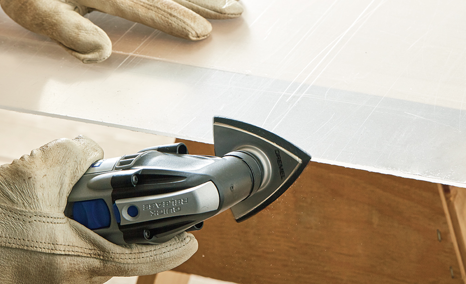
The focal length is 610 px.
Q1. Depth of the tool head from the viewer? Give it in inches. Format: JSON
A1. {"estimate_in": 19.4}

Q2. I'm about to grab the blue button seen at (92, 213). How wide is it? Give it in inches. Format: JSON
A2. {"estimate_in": 0.9}

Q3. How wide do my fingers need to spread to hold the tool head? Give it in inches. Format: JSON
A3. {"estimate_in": 3.0}

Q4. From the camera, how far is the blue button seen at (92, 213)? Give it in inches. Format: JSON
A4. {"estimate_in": 18.6}

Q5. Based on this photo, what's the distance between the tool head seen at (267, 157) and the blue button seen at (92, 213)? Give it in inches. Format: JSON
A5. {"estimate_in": 5.7}

